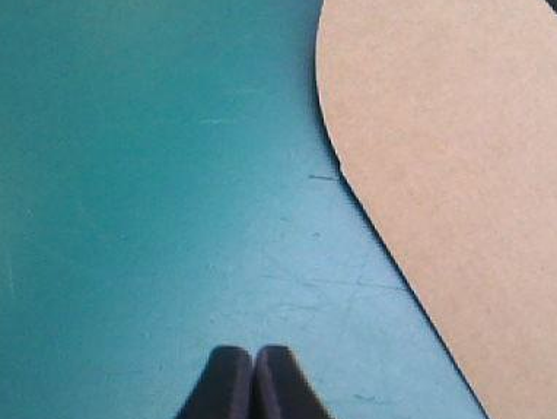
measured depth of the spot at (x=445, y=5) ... 31 centimeters
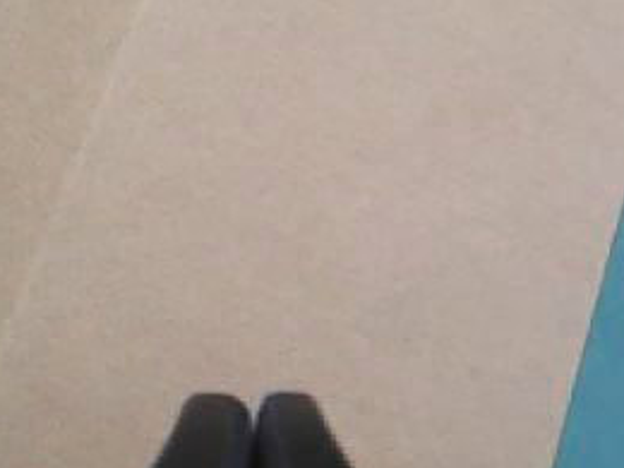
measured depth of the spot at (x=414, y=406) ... 21 centimeters
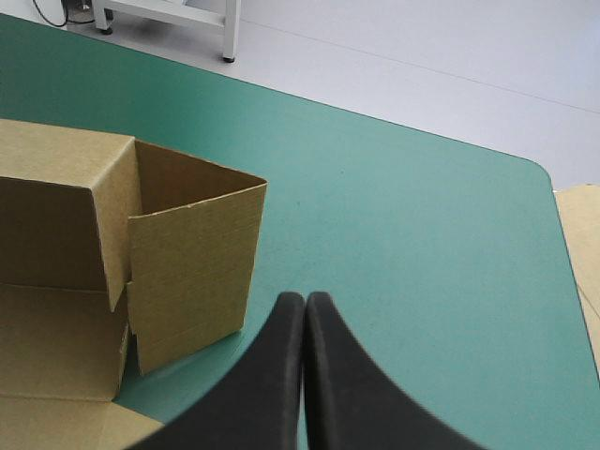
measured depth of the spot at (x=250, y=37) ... 198 centimeters
